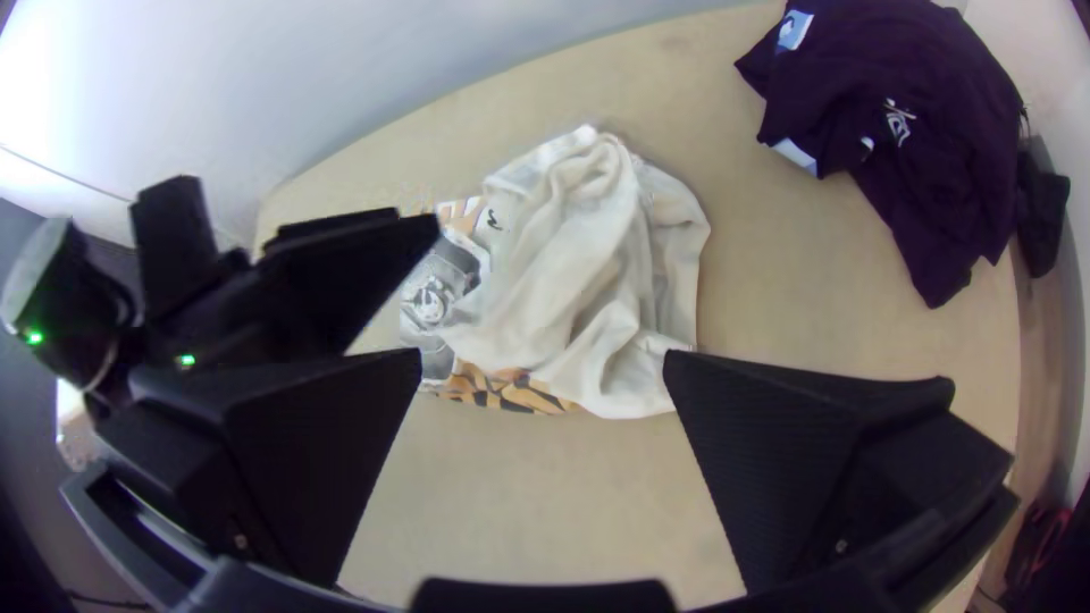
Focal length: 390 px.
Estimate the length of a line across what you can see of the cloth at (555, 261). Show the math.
Physical span ≈ 25.6 cm
Endpoints: (537, 412), (571, 133)
Apparent span = √((571 - 537)² + (412 - 133)²) = 281 px
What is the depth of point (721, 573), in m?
0.226
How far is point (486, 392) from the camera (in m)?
0.353
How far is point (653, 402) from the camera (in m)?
0.268
